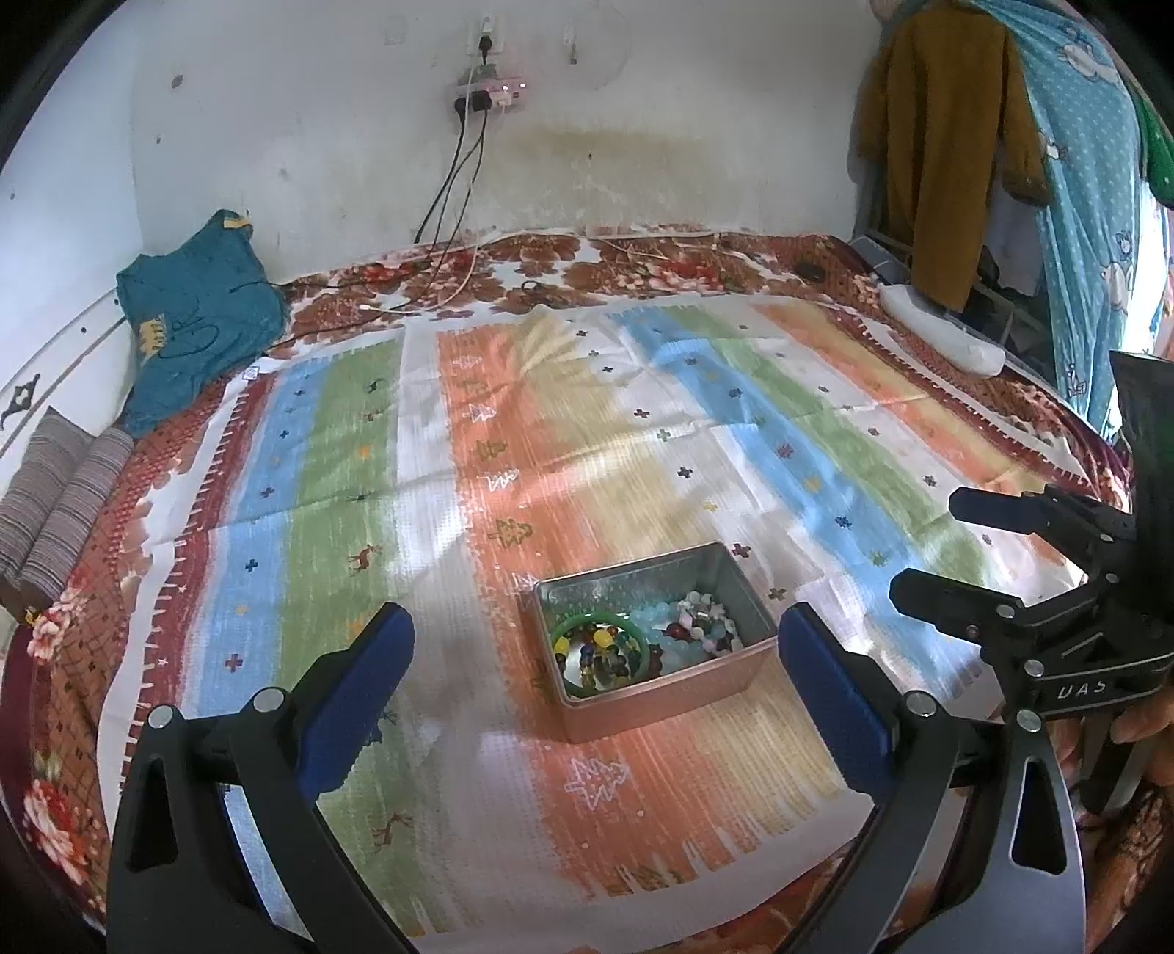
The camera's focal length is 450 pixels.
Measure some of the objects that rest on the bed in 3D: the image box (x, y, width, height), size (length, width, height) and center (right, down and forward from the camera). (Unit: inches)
- rectangular metal tray: [530, 542, 247, 200]; [5.9, 4.2, 2.3]; [1.7, 4.5, 11.5] in

